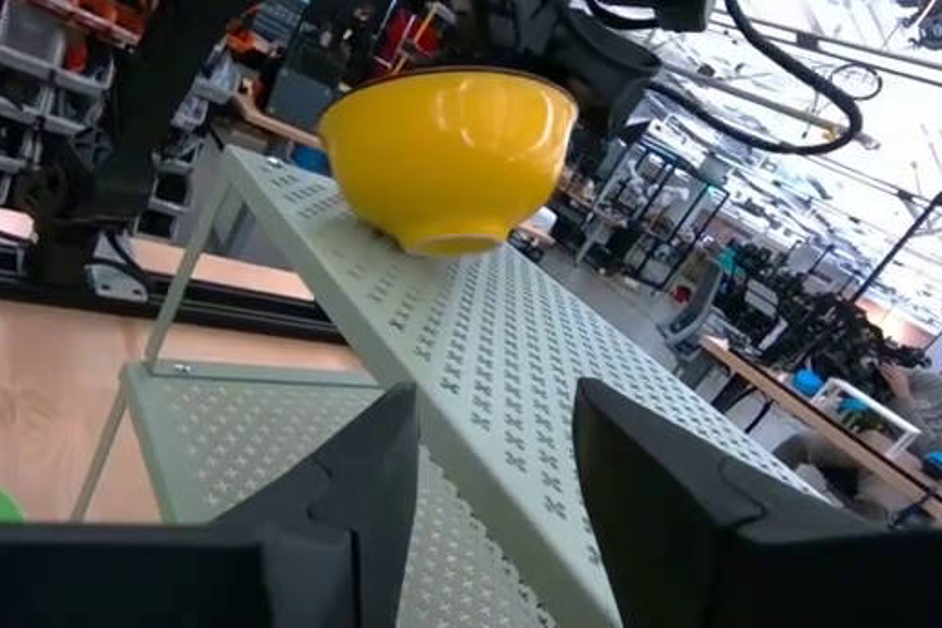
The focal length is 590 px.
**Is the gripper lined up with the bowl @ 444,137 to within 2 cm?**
no

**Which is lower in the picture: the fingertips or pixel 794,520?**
pixel 794,520

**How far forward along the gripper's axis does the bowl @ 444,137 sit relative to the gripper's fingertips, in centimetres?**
14.4 cm

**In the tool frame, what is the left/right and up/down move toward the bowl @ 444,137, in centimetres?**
left: 0.7 cm, then up: 3.4 cm

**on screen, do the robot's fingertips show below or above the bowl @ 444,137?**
below

